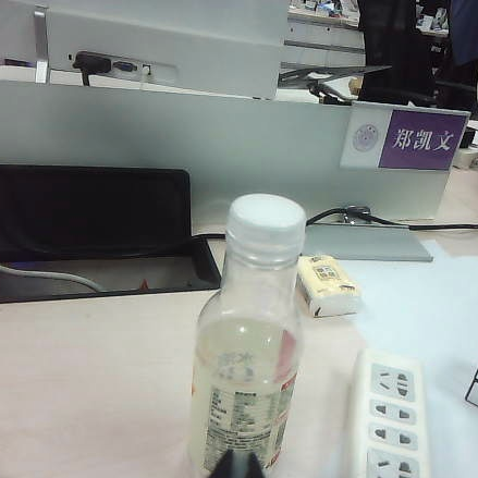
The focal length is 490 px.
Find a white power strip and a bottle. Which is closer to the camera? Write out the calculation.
White power strip: pixel (389, 476), depth ≈ 31.9 cm
Bottle: pixel (248, 329), depth ≈ 26.2 cm
Compare the depths: 26.2 < 31.9
Closer: bottle
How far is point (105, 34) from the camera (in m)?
0.646
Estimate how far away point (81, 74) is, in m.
0.654
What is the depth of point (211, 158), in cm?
60.9
